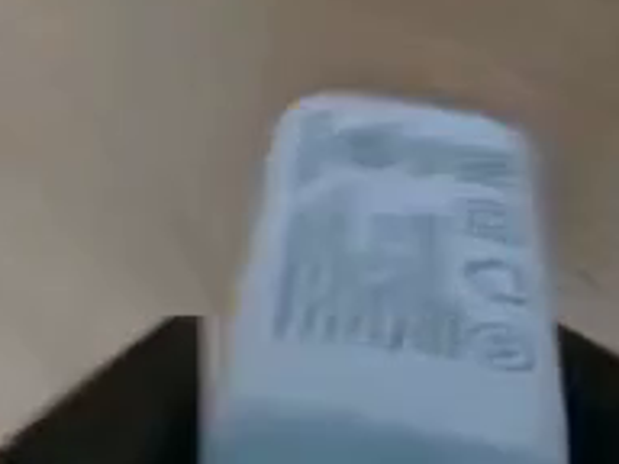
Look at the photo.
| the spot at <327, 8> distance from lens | 110 mm |
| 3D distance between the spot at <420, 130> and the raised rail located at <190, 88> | raised rail not found |
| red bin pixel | not in the image |
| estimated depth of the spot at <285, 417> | 78 mm |
